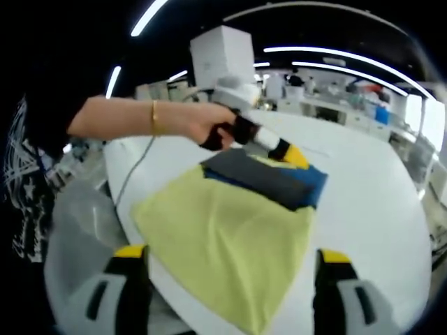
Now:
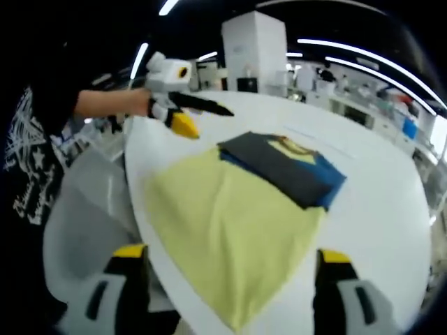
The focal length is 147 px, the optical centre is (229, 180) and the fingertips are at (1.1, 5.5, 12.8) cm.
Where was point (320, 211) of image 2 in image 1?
[309, 210]
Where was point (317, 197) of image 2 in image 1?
[304, 198]
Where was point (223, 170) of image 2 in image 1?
[210, 188]
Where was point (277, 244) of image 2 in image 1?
[276, 249]
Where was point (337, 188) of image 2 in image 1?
[321, 186]
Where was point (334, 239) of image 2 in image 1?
[328, 233]
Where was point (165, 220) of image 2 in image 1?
[162, 242]
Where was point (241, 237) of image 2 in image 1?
[240, 248]
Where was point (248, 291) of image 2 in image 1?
[259, 298]
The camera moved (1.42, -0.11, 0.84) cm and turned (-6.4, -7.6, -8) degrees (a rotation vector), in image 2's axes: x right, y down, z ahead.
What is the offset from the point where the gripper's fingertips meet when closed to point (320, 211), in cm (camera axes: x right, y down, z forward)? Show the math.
Match in image 1: (309, 210)
Lens distortion: too large to triangulate
Depth by eye ≈ 21.8 cm
Right of the camera ≈ 16.0 cm
Down from the camera ≈ 5.4 cm
From the fingertips = (right, down, depth) − fingertips = (16.0, 5.4, 21.8) − (1.1, 5.5, 12.8) = (14.9, -0.1, 9.0) cm
Between the fingers? no
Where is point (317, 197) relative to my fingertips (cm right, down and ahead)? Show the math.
Match in image 1: (304, 198)
Lens distortion: too large to triangulate
Depth by eye ≈ 24.2 cm
Right of the camera ≈ 16.8 cm
Down from the camera ≈ 3.3 cm
From the fingertips = (right, down, depth) − fingertips = (16.8, 3.3, 24.2) − (1.1, 5.5, 12.8) = (15.7, -2.2, 11.4) cm
Between the fingers? no
